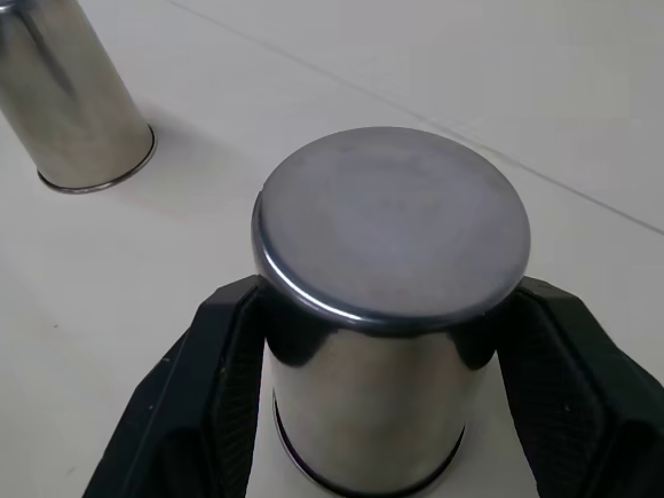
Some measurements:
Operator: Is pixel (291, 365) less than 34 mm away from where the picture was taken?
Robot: No
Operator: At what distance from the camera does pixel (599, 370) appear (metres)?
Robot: About 0.063 m
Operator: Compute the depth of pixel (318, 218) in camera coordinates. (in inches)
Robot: About 3.2 in
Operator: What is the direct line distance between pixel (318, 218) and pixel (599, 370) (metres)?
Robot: About 0.049 m
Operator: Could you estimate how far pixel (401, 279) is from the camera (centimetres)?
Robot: About 7.3 cm
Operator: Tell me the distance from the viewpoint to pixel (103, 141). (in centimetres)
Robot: About 20.2 cm
